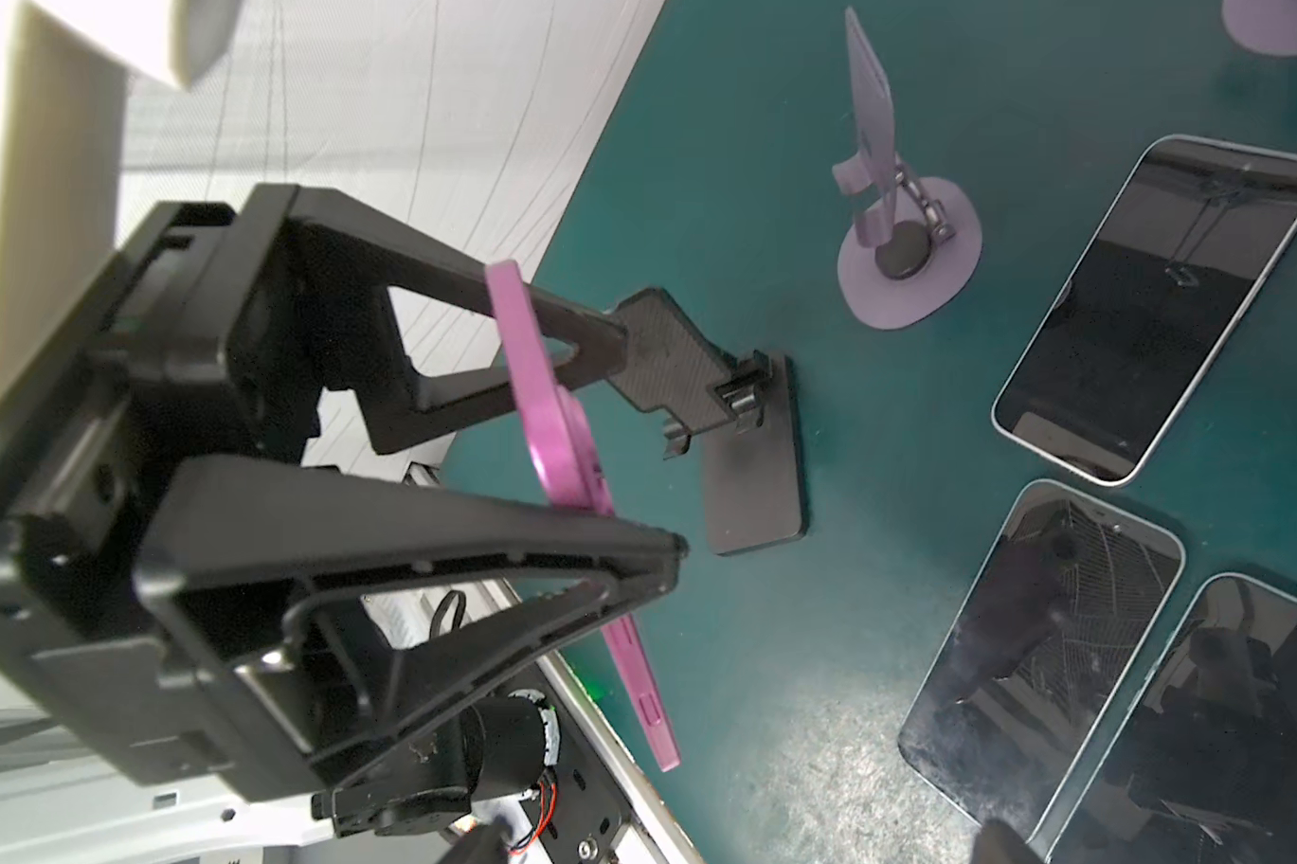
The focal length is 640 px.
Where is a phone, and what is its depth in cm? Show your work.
Position in the image: (1207, 212)
Edges: (1084, 252), (1226, 339)
Span in the image = sqrt((1226 - 1084)^2 + (339 - 252)^2) = 167 px
Real span ≈ 7.3 cm
Distance = focal length * real span / span in the image = 640 * 7.3 / 167 = 28.0 cm
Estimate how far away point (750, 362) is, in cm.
39.4
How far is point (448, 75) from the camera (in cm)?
51.0
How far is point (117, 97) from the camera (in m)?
0.096
